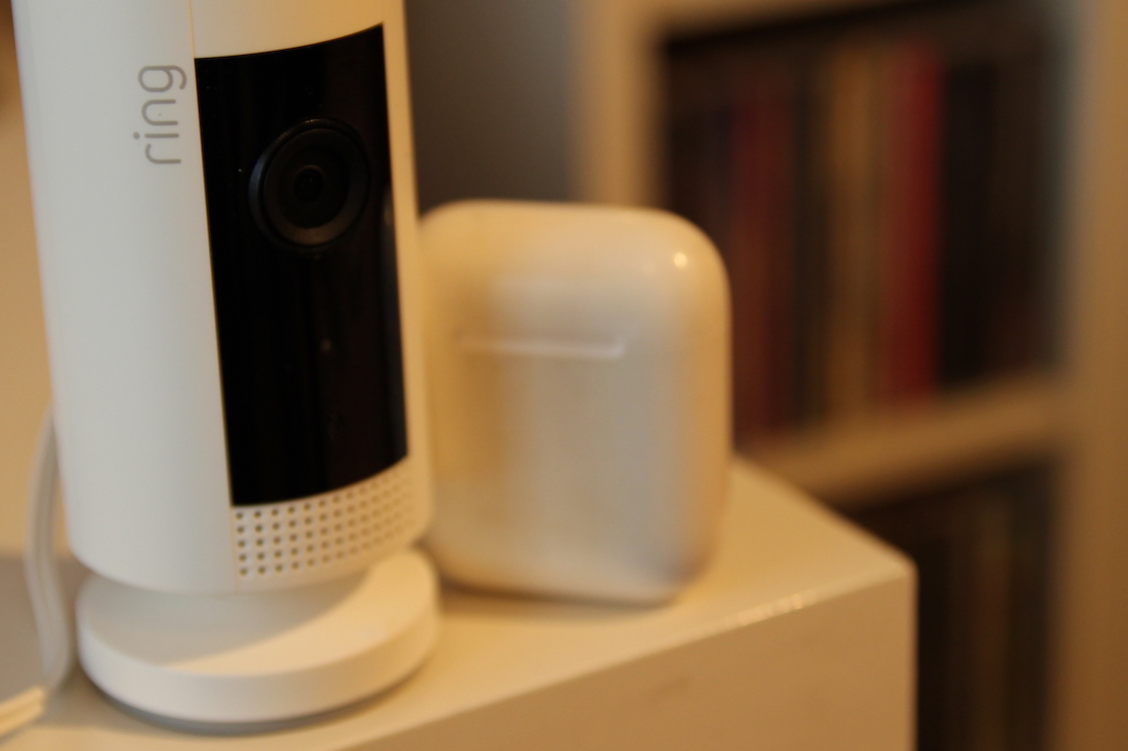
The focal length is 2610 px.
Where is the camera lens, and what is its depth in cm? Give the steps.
Pixel: (310, 184)
Opposite edges: (274, 238), (348, 128)
Size in pixels = √((348 - 274)² + (238 - 128)²) = 133 px
Physical size ≈ 1.6 cm
Distance from the camera = focal length × physical size / size in pixels = 2610 × 1.6 / 133 = 31.4 cm
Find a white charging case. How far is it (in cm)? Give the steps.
Pixel: (575, 398)
Opposite edges: (559, 206), (594, 596)
Size in pixels = √((594 - 559)² + (596 - 206)²) = 392 px
Physical size ≈ 5.0 cm
Distance from the camera = focal length × physical size / size in pixels = 2610 × 5.0 / 392 = 33.3 cm
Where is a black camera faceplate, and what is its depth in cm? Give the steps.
Pixel: (304, 267)
Opposite edges: (293, 49), (312, 494)
Size in pixels = √((312 - 293)² + (494 - 49)²) = 445 px
Physical size ≈ 5.3 cm
Distance from the camera = focal length × physical size / size in pixels = 2610 × 5.3 / 445 = 31.1 cm
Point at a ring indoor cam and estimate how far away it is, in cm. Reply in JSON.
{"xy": [232, 298], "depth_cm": 30.6}
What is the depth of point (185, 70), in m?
0.297
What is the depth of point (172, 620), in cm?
32.6
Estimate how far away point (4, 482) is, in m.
0.392
